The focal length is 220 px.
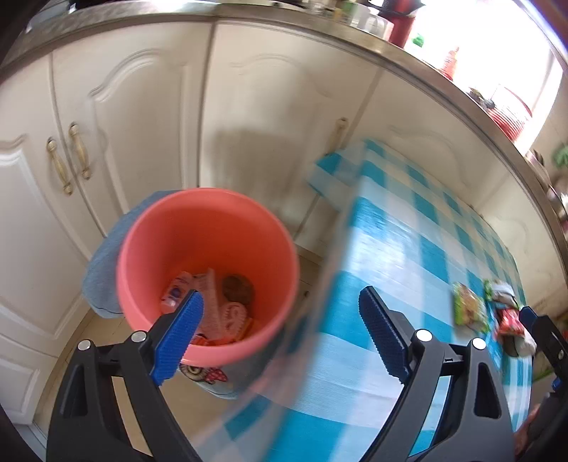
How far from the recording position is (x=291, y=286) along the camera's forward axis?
0.239 m

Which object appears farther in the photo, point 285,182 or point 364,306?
point 285,182

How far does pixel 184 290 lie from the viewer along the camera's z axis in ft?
1.190

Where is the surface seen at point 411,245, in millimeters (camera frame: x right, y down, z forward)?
(153, 16, 221)

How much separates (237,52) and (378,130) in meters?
0.389

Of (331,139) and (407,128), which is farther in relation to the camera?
(331,139)

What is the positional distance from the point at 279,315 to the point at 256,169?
503mm

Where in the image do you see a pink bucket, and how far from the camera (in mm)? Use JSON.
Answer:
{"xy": [212, 227], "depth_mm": 335}

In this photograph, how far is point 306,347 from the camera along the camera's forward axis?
136 millimetres

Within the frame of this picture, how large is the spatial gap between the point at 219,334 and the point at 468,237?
1.617 feet

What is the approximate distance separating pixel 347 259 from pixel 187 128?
59.4 cm

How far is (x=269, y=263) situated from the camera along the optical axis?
0.328 m

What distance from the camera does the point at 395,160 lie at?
37.4 centimetres

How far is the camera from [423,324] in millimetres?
157

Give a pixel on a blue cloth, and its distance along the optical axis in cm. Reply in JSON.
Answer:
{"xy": [103, 263], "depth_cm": 22.1}

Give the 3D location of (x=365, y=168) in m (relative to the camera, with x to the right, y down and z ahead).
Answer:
(0.127, -0.096, 0.300)

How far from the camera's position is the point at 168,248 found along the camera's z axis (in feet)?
1.027

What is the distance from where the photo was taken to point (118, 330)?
533 millimetres

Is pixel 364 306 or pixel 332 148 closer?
pixel 364 306
